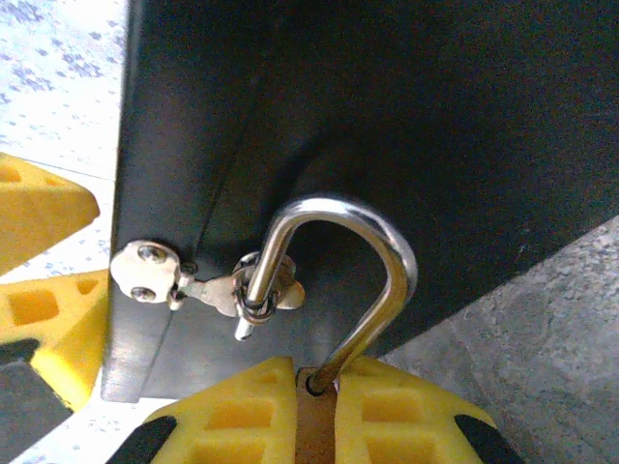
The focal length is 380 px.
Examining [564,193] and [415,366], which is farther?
[415,366]

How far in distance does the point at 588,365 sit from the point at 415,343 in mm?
50

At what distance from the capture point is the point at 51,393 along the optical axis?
9.2 centimetres

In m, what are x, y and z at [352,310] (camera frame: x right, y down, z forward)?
(0.011, 0.020, 0.097)

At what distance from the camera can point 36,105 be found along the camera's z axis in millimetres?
578

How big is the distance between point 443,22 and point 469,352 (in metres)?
0.080

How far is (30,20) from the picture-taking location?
0.456m

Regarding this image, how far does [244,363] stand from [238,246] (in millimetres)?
69

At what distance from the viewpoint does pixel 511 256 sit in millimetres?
81

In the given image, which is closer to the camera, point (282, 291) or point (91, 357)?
point (282, 291)

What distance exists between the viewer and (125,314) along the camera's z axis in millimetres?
94

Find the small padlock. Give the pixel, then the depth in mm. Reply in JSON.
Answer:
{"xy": [335, 205], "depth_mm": 54}

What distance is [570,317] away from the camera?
75 mm

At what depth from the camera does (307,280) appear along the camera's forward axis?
8.4 centimetres

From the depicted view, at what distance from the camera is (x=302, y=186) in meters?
0.060

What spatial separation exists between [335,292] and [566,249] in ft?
0.164

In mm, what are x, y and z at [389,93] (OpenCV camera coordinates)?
(10, -18, 49)
